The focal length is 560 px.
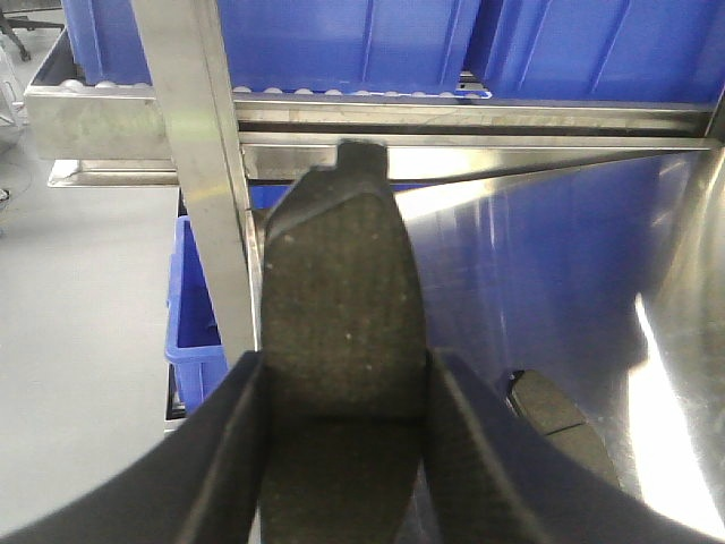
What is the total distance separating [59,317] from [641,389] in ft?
5.334

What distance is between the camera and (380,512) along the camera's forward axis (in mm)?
119

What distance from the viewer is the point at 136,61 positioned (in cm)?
60.4

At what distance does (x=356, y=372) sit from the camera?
113mm

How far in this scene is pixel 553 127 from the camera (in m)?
0.658

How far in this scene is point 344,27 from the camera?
63.0 cm

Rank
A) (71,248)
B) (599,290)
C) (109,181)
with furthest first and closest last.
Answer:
(71,248), (109,181), (599,290)

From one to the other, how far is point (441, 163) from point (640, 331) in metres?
0.265

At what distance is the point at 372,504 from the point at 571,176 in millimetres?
569

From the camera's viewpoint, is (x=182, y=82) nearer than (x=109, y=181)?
Yes

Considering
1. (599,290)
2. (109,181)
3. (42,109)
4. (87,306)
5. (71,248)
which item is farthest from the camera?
(71,248)

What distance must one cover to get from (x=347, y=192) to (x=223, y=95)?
436mm

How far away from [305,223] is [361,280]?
1.5 centimetres

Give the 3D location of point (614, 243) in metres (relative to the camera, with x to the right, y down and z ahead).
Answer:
(0.248, -0.005, 0.525)

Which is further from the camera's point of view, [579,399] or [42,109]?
[42,109]

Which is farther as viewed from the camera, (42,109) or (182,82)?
(42,109)

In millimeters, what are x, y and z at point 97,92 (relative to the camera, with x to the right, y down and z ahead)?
(-240, -150, 537)

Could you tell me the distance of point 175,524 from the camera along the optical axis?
0.206 feet

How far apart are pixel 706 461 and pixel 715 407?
48mm

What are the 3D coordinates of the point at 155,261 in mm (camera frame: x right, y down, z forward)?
(-632, 41, 1832)

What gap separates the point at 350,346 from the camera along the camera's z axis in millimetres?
112

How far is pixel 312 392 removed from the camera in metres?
0.114

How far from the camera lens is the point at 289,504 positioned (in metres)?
0.117
